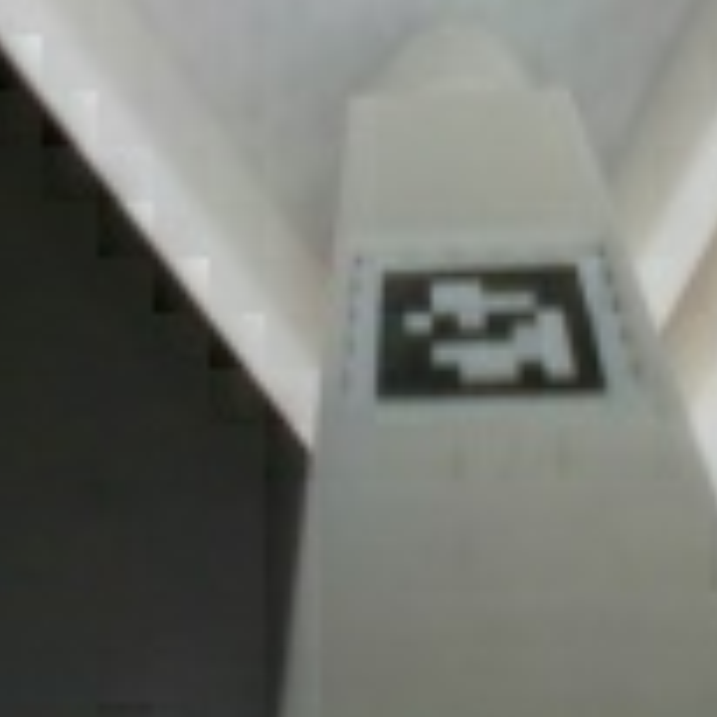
(1) Work out how far point column 10, row 365 is from the camera's viewpoint. In inches, please. Leave out the unit.
Solution: 7.5
(2) Between point column 539, row 233 and point column 685, row 24, which is nearer the lens?
Solution: point column 539, row 233
(3) Can you measure point column 469, row 240 to point column 31, row 66, in inches? Leave out the unit.
Solution: 2.8
(4) how far away is point column 469, row 240 from the camera in this shot
In inches, please. Leave out the unit.
Solution: 4.4
(5) Is point column 302, row 93 less than 4 in out from the lens?
Solution: No
(6) What distance separates point column 636, row 142 from the camera, in inches? Leave out the unit.
Solution: 6.6
